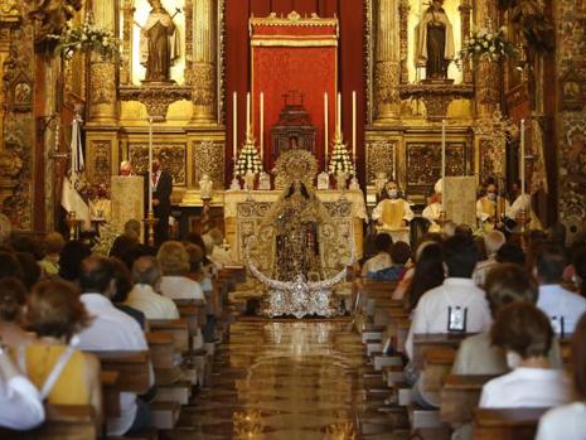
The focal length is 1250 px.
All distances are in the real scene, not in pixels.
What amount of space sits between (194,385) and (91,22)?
11053 millimetres

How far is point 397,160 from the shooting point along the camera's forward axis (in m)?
23.6

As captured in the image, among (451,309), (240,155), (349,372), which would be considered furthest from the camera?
(240,155)

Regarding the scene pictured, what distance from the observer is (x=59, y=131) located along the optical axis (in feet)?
64.5

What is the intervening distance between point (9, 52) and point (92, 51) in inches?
84.0

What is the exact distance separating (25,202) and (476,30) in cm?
780

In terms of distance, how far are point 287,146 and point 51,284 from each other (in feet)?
58.1

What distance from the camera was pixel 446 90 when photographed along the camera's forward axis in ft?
78.0

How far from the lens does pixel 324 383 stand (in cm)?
1162

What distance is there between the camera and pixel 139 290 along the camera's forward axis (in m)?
8.96

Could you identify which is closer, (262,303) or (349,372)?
(349,372)

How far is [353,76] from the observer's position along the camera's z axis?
2385 cm

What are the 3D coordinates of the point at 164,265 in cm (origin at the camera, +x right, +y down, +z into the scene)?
(-109, 38, 1059)

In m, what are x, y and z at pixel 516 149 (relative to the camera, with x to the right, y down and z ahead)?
(3.86, -1.22, 21.72)

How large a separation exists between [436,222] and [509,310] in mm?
12662

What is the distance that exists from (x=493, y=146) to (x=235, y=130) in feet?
15.6

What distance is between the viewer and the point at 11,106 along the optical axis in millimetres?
18530

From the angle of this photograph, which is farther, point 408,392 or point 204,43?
point 204,43

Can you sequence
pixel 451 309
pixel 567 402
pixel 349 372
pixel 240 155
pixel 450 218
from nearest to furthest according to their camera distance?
pixel 567 402, pixel 451 309, pixel 349 372, pixel 450 218, pixel 240 155

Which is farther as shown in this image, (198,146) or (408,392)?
(198,146)

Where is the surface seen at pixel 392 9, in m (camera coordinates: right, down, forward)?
(1.89, -4.00, 23.82)

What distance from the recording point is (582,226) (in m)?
16.5

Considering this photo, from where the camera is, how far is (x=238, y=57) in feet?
78.4
